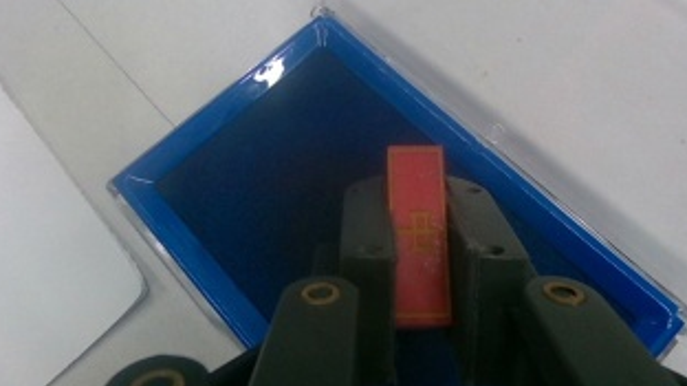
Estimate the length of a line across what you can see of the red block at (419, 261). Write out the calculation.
Actual span ~ 3.5 cm
Edge pixels: (415, 145), (422, 326)
Span in the image = sqrt((422 - 415)**2 + (326 - 145)**2) = 181 px
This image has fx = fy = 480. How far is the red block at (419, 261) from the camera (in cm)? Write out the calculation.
Depth = focal length * actual span / span in the image = 480 * 3.5 / 181 = 9.3 cm
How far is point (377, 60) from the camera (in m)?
0.143
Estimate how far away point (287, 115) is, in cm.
14.0
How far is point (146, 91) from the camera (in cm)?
16.4
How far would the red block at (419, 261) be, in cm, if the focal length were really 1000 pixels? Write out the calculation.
Depth = focal length * actual span / span in the image = 1000 * 3.5 / 181 = 19.3 cm
